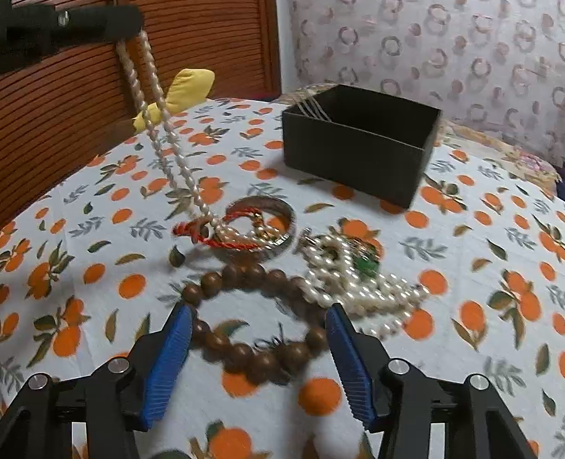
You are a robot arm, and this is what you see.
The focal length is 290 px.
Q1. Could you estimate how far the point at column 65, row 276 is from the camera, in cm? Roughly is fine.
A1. 18cm

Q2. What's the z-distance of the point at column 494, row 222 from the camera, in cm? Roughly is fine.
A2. 21cm

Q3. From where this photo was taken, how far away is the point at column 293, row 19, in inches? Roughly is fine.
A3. 72in

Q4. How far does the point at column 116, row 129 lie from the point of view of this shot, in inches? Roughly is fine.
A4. 20in

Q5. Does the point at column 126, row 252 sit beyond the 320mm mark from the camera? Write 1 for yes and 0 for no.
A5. 0

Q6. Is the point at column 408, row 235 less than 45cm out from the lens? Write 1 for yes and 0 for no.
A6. 1

